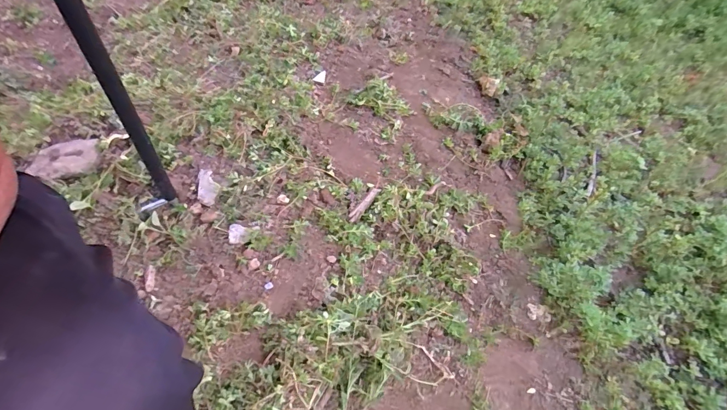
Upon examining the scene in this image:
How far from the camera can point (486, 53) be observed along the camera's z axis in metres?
1.129

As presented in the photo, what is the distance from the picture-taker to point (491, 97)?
1029 mm

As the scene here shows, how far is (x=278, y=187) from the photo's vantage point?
77.9cm

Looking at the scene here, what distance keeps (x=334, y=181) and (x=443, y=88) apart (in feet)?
1.473

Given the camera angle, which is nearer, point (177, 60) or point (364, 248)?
point (364, 248)

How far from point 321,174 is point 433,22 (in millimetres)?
722

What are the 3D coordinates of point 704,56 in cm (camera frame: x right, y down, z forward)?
(106.7, -46.5, 118.3)

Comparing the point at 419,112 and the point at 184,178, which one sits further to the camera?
the point at 419,112

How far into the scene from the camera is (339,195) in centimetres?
78.7

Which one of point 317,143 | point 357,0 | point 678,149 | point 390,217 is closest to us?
point 390,217

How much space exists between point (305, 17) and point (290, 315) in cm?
91.4

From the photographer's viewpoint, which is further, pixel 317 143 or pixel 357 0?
pixel 357 0

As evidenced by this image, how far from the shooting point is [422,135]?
3.120 ft

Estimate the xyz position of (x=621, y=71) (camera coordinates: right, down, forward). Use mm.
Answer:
(770, -399, 1129)

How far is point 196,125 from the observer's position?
0.823 metres

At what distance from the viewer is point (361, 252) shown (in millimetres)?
733

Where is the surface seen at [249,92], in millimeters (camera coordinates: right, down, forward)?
(-279, -275, 925)

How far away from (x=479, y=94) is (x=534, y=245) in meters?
0.467

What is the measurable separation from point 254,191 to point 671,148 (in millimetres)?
1023

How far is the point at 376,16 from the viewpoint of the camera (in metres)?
1.211

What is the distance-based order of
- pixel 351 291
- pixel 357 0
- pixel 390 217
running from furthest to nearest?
pixel 357 0 > pixel 390 217 > pixel 351 291

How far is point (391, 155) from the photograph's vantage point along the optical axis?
888 mm

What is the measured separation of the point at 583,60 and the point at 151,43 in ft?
4.086
